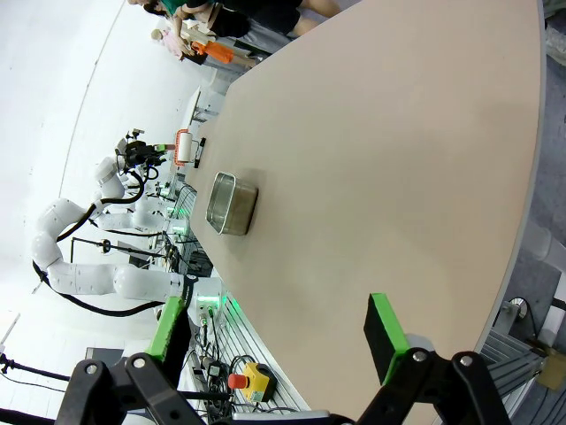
Question: Could you figure out which of the surface at column 54, row 237 and the surface at column 291, row 370 is farther away?
Answer: The surface at column 54, row 237

Question: How far is the surface at column 156, row 388 to the surface at column 321, row 312?
Answer: 32.1 cm

Question: Note to self: check how much farther the surface at column 451, row 104 is from the camera than the surface at column 156, row 388.
Answer: 18.6 cm

Question: When you look at this picture and think about how far things are from the camera, which would you say is nearer, the surface at column 159, row 117 or the surface at column 55, row 225?
Answer: The surface at column 55, row 225

Question: does the surface at column 321, row 312 sit further than 20 cm away from the lens
(yes/no)
Answer: Yes

